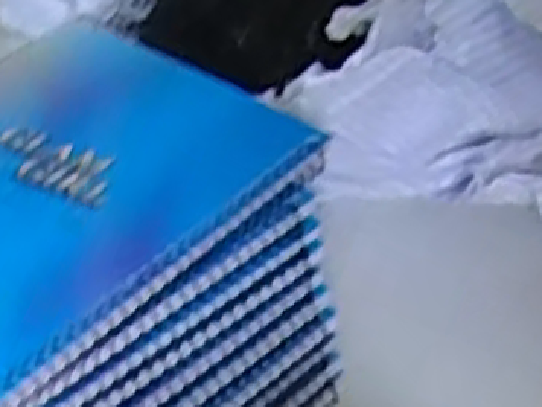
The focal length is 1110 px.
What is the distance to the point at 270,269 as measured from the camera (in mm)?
402

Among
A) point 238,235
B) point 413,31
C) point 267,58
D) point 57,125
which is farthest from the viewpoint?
point 267,58

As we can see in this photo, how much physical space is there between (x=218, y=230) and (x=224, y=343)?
0.155 feet

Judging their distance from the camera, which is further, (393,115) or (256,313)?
(393,115)

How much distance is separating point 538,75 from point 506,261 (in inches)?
3.51

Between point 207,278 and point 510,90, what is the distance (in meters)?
0.191

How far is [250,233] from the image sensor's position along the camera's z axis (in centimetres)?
39.0

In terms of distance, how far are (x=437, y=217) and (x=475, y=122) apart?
53 mm

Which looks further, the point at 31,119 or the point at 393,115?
the point at 393,115

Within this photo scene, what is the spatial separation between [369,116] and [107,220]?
0.165m

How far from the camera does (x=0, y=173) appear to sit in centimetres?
40.9

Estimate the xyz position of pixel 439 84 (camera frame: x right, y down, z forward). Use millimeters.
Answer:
(74, -53, 501)

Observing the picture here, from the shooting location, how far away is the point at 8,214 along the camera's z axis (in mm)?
392

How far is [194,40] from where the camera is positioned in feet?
1.928

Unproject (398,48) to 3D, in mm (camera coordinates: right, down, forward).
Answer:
(56, -69, 499)

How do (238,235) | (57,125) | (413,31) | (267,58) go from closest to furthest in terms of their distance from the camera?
(238,235), (57,125), (413,31), (267,58)

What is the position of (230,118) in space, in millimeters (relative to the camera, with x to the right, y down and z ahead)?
(-15, -32, 423)

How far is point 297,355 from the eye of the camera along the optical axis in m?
0.430

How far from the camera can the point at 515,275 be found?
53.1 cm

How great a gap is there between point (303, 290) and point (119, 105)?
10.1 cm

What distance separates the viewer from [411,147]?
0.519 m

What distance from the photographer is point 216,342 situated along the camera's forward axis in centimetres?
39.9

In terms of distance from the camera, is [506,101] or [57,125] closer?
[57,125]
